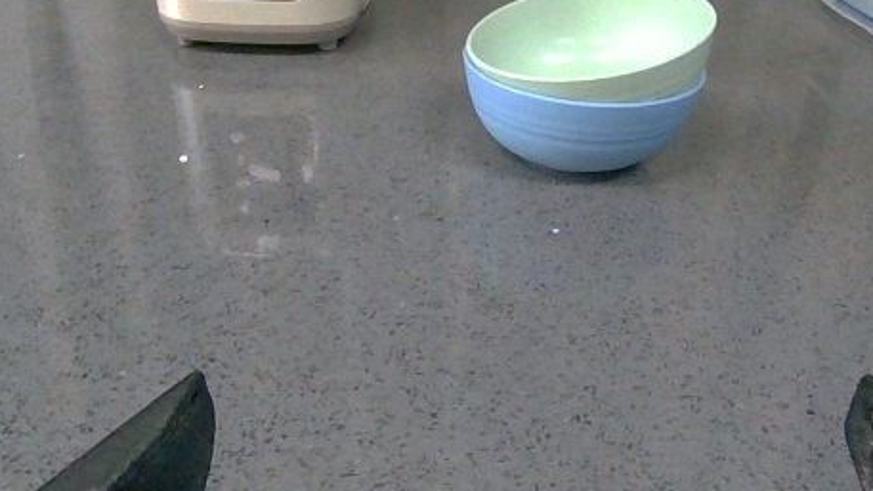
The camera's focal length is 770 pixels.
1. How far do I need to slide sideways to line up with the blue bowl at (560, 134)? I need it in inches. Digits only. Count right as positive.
+1.9
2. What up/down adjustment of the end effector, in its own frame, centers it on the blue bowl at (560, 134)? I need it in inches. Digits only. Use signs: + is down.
+3.1
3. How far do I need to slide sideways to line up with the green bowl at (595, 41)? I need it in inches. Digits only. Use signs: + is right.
+3.2
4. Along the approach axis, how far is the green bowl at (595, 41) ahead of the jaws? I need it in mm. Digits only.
398
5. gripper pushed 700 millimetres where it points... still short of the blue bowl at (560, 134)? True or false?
False.
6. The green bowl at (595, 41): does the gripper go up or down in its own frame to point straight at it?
down
